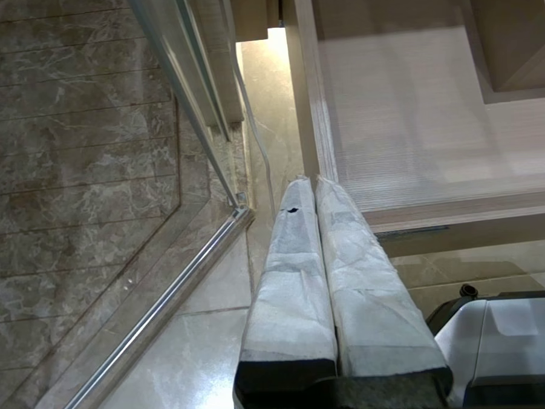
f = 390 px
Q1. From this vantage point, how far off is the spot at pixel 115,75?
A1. about 78.3 centimetres

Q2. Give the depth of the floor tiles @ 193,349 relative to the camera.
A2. about 64.4 centimetres

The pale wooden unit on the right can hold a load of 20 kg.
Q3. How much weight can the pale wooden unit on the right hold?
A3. It can hold 20 kg.

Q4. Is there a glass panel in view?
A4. Yes, there is a glass panel on the left.

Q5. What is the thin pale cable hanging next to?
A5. The glass panel's metal frame

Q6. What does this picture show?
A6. Two gripper fingers wrapped in white material reach over a tiled floor, between a metal-framed glass enclosure with brown marbled tiles and a pale wooden cabinet or drawer.

